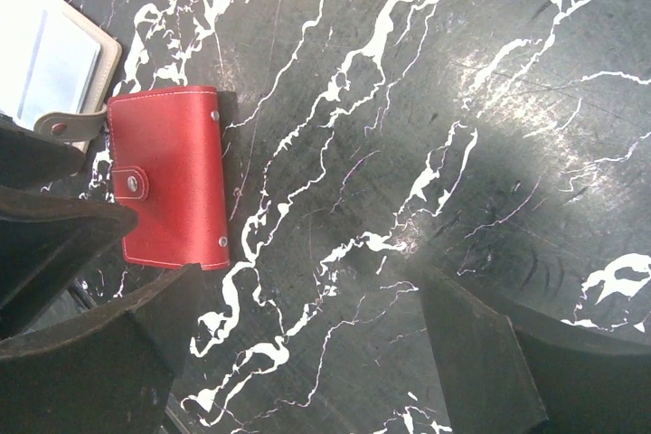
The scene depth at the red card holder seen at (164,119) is nine inches.
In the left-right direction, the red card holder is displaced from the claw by three inches left.
